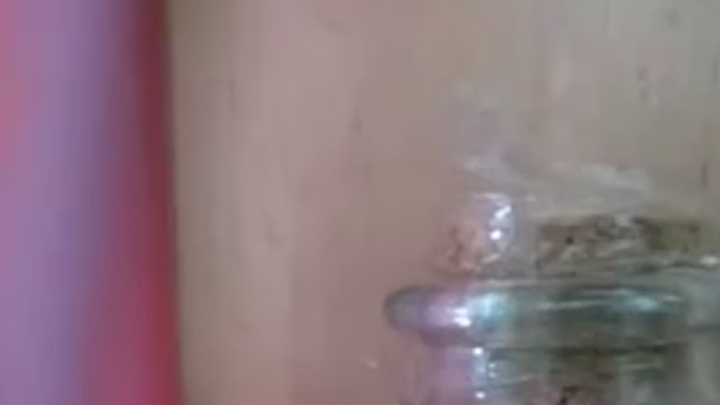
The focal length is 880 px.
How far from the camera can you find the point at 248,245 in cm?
12.6

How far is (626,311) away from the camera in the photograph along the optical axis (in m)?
0.07

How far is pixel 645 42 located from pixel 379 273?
0.04 meters

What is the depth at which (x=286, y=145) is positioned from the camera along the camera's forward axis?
12.4cm

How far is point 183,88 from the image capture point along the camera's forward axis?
5.16 inches

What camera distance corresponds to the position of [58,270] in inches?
5.11

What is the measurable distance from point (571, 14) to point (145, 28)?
0.06m

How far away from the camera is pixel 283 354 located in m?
0.12

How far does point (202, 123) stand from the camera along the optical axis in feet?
0.42

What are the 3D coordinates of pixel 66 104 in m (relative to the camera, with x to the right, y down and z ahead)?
(-0.040, -0.013, 0.130)

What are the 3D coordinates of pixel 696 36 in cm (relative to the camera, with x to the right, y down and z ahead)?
(4.0, -2.0, 10.4)

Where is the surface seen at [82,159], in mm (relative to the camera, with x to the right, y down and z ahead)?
(-38, -6, 130)

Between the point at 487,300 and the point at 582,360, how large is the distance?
10 mm

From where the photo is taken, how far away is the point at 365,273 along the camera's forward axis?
11.9cm

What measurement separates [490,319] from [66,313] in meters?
0.07

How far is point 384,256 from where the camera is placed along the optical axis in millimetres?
118

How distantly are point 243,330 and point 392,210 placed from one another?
28 millimetres

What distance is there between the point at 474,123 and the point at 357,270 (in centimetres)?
2.5
